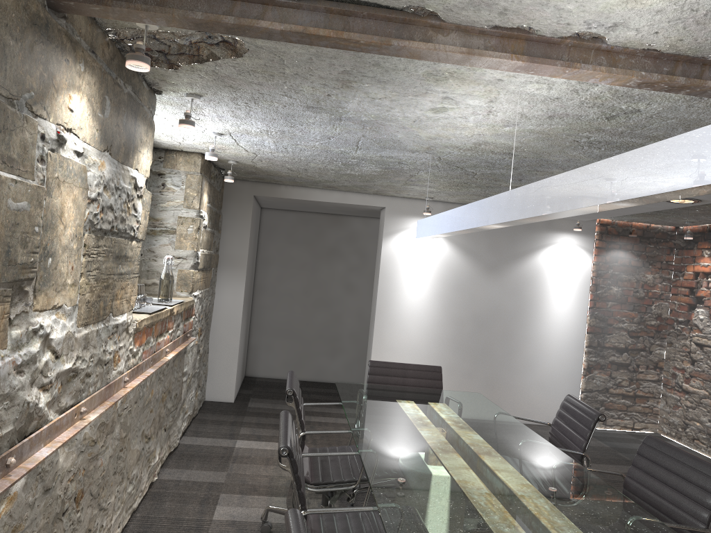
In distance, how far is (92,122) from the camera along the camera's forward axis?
6.87ft

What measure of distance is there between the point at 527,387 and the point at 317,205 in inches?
112

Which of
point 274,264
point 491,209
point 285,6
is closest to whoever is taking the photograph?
point 285,6

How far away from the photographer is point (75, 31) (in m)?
1.87

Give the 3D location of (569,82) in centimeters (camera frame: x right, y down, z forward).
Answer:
(77, -66, 221)

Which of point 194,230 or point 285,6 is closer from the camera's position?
point 285,6

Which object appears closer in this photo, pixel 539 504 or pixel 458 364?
pixel 539 504

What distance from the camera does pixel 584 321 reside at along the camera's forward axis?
6.29 meters

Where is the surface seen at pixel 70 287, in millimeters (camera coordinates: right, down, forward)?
(-941, 70, 2034)

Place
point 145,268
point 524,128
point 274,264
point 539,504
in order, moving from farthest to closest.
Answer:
point 274,264, point 145,268, point 524,128, point 539,504

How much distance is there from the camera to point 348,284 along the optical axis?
7.42 m

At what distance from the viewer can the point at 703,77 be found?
1900 millimetres

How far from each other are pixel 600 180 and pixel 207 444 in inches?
150

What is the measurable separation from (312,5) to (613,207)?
99cm

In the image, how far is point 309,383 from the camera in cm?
725

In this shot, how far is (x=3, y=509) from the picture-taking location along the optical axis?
170 cm

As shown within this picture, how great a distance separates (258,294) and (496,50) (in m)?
5.78

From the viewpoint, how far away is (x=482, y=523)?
1789 millimetres

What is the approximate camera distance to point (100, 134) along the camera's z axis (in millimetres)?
2182

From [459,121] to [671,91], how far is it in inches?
43.7

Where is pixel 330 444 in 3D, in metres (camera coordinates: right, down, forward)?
(-0.19, 1.41, 4.87)

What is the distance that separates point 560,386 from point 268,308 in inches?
133

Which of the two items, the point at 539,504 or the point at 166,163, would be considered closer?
the point at 539,504
